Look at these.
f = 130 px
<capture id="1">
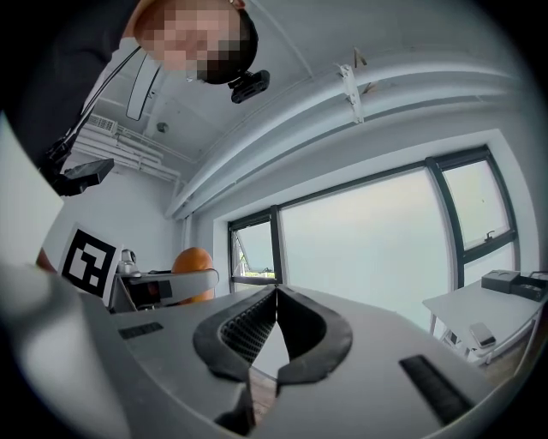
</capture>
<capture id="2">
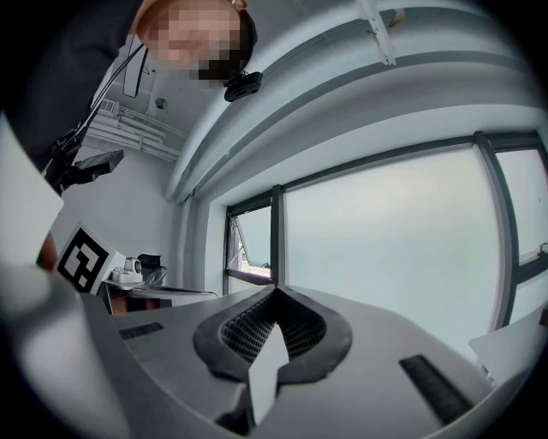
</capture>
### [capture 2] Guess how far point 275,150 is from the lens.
Around 86.6 centimetres.

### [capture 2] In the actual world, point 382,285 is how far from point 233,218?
165.5 centimetres

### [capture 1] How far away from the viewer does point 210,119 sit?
That's 160.0 centimetres.

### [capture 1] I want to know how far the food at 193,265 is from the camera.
About 15.4 centimetres.

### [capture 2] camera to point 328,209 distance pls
Estimated at 90.6 centimetres.

